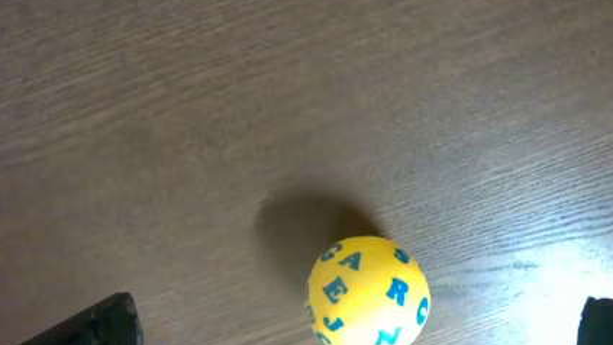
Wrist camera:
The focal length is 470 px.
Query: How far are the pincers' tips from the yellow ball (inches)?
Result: 5.4 inches
